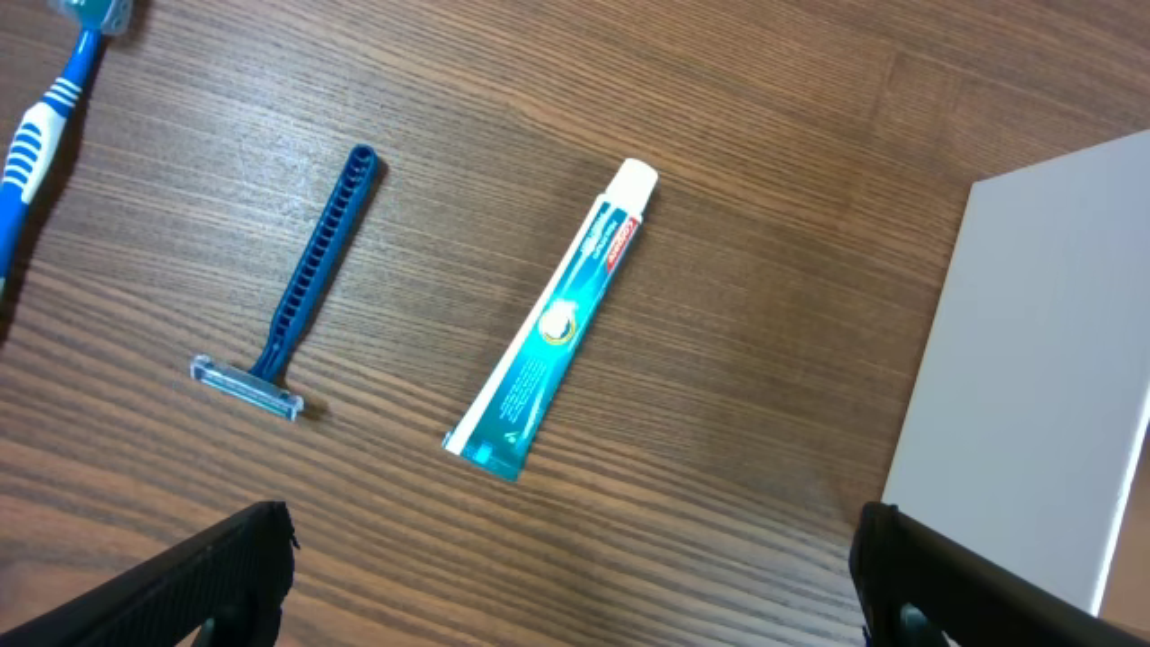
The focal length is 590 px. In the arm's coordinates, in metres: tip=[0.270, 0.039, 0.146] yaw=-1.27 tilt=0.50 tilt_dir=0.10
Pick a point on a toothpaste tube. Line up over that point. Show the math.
Toothpaste tube: pixel (489, 439)
Spot straight below the gripper: (533, 416)
Offset right in the picture: about -0.018 m
Offset up in the picture: about -0.010 m
Picture right, in the arm's axes = (cos(yaw), sin(yaw)) = (cos(-1.27), sin(-1.27)) = (0.296, -0.955)
Picture up, in the arm's axes = (-sin(yaw), cos(yaw)) = (0.955, 0.296)
Move = offset right * picture right + offset up * picture up = -0.018 * (0.296, -0.955) + (-0.010) * (0.955, 0.296) = (-0.015, 0.014) m
Target = tip + move = (0.270, 0.039) + (-0.015, 0.014) = (0.255, 0.053) m
Length of the move = sqrt((-0.015)^2 + 0.014^2) = 0.021 m
Lined up to begin with (within 0.02 m)? 0.021 >= 0.02, so no
